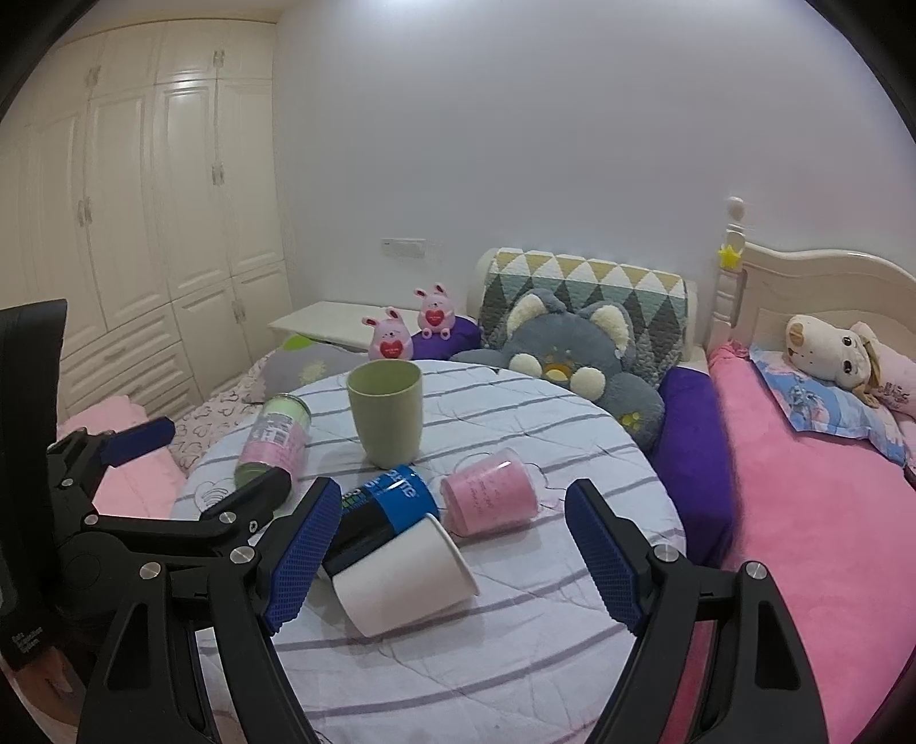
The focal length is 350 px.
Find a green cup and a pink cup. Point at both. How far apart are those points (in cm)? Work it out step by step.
Green cup: pixel (385, 413), depth ≈ 32.9 cm
Pink cup: pixel (492, 497), depth ≈ 27.1 cm
Offset across the image ≈ 11.5 cm
Depth offset = 32.9 - 27.1 = 5.8 cm
Total distance = √(offset across the image² + depth offset²) = √(11.5² + 5.8²) = 12.9 cm
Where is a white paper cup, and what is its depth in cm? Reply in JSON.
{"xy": [401, 578], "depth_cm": 20.3}
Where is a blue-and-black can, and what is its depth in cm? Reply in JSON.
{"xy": [381, 503], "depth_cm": 25.7}
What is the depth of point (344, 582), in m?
0.204
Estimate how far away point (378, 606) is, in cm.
19.4
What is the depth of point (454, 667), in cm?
18.7
